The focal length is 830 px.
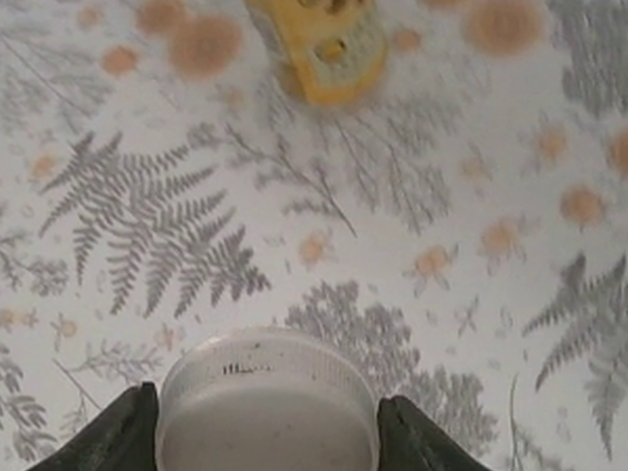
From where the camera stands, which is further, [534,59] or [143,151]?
[143,151]

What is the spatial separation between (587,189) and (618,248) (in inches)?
1.35

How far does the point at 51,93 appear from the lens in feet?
1.698

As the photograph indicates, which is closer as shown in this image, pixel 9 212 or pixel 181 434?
pixel 181 434

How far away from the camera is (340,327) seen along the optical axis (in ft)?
1.363

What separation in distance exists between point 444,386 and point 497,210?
94 millimetres

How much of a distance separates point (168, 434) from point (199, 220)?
0.329 metres

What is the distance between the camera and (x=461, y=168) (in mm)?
436

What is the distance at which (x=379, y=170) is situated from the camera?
44.6 centimetres

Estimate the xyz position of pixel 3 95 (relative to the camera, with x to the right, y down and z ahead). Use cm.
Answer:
(-19.9, -8.9, 52.6)

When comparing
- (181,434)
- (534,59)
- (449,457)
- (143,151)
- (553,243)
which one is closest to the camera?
(449,457)

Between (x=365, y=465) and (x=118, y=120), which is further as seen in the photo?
(x=118, y=120)

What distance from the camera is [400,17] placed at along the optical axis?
0.483 metres

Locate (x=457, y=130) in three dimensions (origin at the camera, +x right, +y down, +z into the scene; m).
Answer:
(0.075, -0.055, 0.446)

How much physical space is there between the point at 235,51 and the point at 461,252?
0.187 meters

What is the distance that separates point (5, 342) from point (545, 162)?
308 mm

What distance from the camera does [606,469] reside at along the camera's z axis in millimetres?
362

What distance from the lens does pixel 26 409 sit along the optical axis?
0.434m

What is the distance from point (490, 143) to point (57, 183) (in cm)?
25.0

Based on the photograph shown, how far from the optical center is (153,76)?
0.504 metres

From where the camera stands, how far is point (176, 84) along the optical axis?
19.61 inches

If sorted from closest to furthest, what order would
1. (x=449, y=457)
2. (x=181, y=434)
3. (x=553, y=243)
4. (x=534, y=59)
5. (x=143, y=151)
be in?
(x=449, y=457) → (x=181, y=434) → (x=553, y=243) → (x=534, y=59) → (x=143, y=151)

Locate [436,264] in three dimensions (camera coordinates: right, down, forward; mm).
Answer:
(61, 15, 418)
